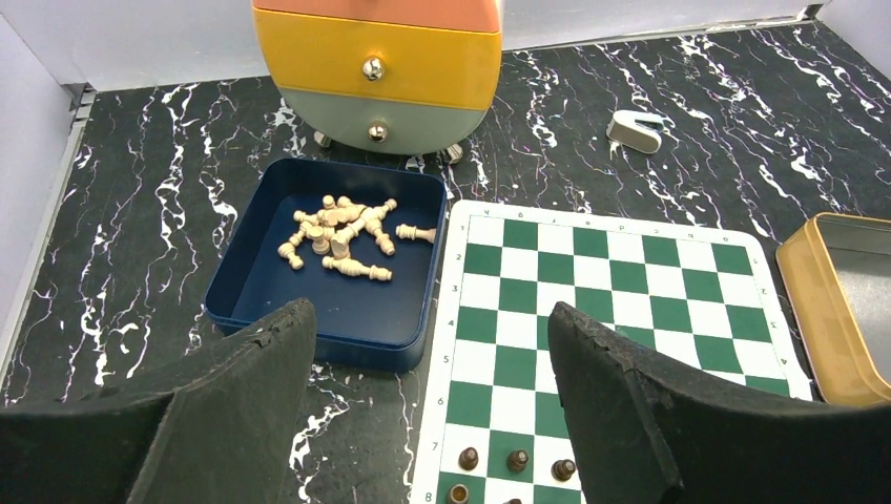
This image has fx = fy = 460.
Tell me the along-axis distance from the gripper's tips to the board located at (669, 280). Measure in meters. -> Roughly 0.191m.
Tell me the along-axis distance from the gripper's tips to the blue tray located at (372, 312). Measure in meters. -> Roughly 0.151m.
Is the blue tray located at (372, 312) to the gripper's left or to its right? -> Left!
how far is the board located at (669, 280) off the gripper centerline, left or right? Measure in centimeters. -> It comes to 23.7cm right.
